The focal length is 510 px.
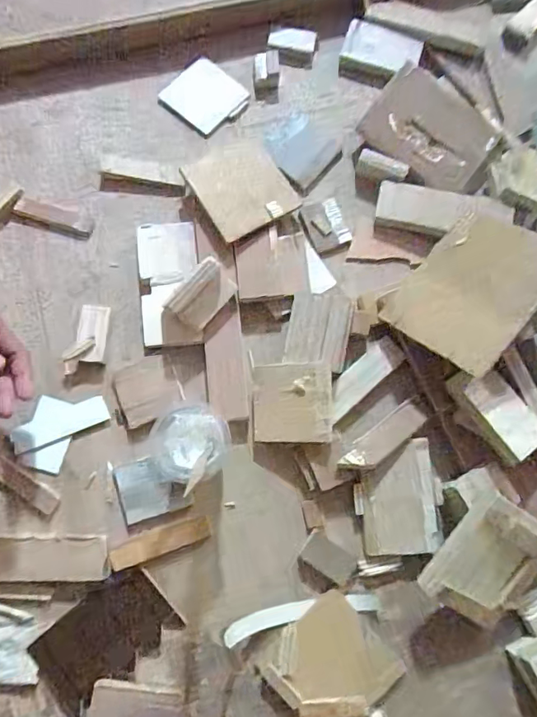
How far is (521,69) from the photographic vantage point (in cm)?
66.2

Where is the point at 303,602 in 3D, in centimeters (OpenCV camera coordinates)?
(3.6, 25.0, 52.3)

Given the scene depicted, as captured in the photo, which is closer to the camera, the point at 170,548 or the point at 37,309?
the point at 170,548

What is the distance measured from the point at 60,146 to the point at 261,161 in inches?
9.91

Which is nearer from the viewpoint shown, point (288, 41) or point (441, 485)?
point (441, 485)

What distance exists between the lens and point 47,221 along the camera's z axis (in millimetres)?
611

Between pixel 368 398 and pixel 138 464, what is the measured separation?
259mm

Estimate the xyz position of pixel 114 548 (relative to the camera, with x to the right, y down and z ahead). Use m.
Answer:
(-0.158, 0.194, 0.522)

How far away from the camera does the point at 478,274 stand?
0.535 metres

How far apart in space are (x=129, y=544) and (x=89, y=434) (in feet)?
0.404

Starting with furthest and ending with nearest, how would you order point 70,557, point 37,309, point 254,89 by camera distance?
point 254,89 → point 37,309 → point 70,557

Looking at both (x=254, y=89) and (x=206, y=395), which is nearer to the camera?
(x=206, y=395)

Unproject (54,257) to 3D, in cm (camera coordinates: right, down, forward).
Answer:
(-25.3, -12.0, 60.5)

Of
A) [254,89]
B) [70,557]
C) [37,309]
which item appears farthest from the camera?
[254,89]

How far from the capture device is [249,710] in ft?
1.667

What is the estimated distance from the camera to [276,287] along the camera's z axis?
571 mm

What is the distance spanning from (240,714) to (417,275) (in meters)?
0.490

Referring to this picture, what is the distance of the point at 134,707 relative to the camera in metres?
0.501

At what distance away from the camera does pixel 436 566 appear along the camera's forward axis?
487 millimetres

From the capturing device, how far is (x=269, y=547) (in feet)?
1.747

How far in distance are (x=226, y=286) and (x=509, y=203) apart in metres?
0.342

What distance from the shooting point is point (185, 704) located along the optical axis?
0.506 metres

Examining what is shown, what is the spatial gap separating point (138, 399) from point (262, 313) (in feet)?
0.547
